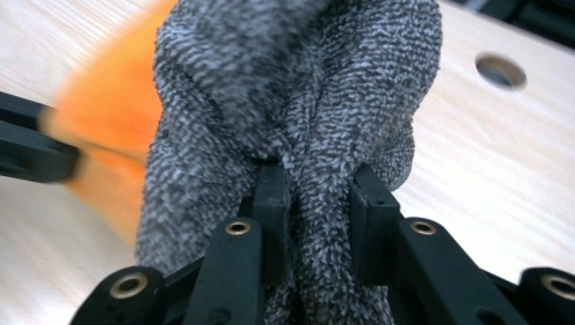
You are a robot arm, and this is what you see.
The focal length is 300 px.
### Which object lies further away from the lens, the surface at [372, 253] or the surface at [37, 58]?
The surface at [37, 58].

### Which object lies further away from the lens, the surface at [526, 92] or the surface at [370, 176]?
The surface at [526, 92].

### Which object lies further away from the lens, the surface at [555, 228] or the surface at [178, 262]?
The surface at [555, 228].

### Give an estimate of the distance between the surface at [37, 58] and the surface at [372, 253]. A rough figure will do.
About 13 inches.

